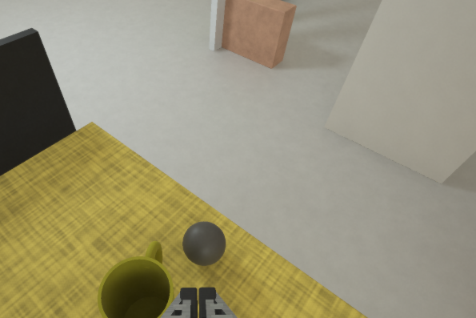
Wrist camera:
**For alignment with the mug, is a left correction of the hand required? True or false?**
True.

**In gripper coordinates, how is pixel column 343, row 311 offset from the fingertips in inches?**
Right by 7.0 inches, down by 6.7 inches, forward by 7.9 inches.

**Left or right: where is pixel column 169, row 224 relative to the jaws?**
Left.

**To get my fingers lined up with the ball, which way and how far do I move sideways in inches?**
Right by 0.4 inches.

